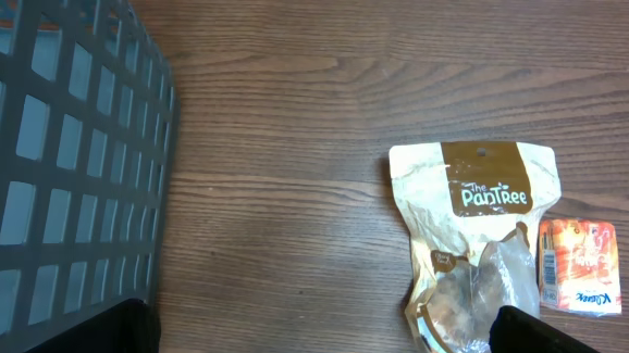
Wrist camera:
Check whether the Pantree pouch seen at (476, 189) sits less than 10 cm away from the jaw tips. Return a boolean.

false

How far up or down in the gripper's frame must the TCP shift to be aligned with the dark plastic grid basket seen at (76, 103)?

up 3.7 cm

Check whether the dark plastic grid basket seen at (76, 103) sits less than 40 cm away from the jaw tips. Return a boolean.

true

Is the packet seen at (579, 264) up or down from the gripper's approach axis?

down

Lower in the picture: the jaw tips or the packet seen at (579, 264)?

the jaw tips

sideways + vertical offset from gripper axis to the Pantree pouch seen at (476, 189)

right 12.3 cm; down 4.6 cm

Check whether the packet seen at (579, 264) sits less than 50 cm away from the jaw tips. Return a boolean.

true

